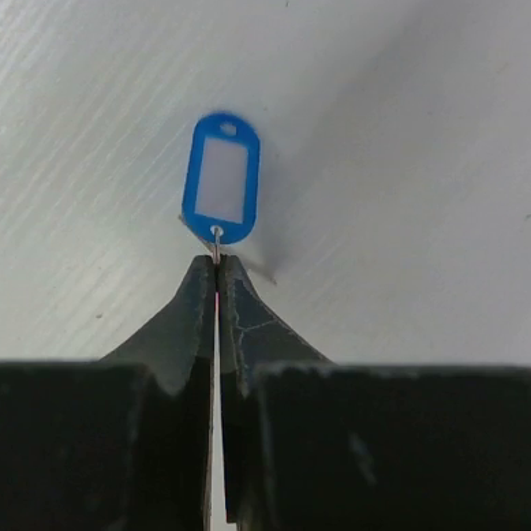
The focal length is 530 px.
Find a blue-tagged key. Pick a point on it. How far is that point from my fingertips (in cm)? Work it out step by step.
Where the fingertips would meet: pixel (218, 265), depth ≈ 14.9 cm
Blue-tagged key: pixel (220, 193), depth ≈ 15.8 cm
Forward = object depth - fingertip depth = 15.8 - 14.9 = 0.9 cm
Right of the fingertips ≈ 0.0 cm
Down from the fingertips ≈ -2.0 cm
Straight-line distance = √(forward² + right² + down²) = √(0.9² + 0.0² + (-2.0)²) = 2.2 cm
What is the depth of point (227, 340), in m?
0.089
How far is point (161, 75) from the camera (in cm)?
17.0
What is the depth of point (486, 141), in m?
0.189
